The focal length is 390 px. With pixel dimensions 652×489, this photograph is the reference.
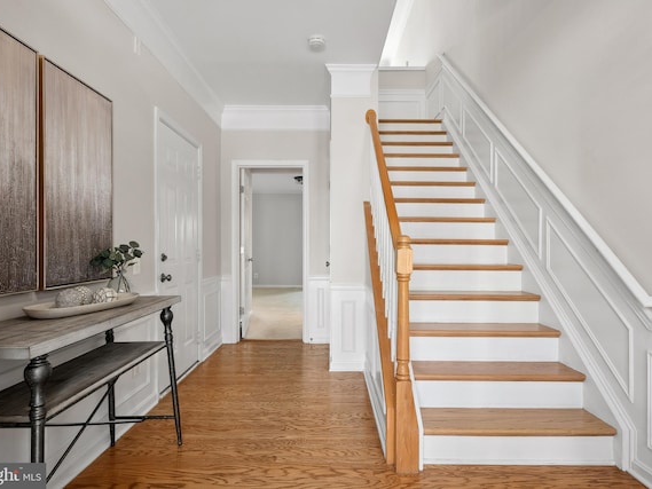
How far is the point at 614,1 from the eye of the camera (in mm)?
1851

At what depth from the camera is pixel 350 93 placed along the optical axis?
351cm

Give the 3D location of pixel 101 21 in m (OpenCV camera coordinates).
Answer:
(-1.24, -1.23, 2.18)

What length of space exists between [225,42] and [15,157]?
200 cm

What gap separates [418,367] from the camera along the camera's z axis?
6.97 feet

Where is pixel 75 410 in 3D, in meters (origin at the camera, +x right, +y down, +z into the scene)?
(-1.24, 0.82, 1.96)

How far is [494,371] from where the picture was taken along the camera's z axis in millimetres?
2051

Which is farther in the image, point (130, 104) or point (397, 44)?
point (397, 44)

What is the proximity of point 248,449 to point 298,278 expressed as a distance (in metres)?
8.39

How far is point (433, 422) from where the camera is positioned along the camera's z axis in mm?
1883

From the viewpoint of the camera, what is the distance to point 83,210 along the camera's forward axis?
195 cm

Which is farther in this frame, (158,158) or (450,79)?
(450,79)

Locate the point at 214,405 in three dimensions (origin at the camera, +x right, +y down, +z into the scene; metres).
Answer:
(-0.76, 1.11, 2.70)

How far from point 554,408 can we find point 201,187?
333cm

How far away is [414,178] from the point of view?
356 cm

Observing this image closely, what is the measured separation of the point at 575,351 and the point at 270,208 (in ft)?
29.5

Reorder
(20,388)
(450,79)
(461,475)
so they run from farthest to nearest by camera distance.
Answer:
1. (450,79)
2. (461,475)
3. (20,388)

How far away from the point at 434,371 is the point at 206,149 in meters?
3.13

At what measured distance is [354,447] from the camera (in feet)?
6.91

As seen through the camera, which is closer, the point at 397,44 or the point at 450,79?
the point at 450,79

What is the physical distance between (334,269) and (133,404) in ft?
6.01

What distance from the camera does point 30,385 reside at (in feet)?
3.89

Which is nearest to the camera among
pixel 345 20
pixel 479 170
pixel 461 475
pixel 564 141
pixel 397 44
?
pixel 461 475
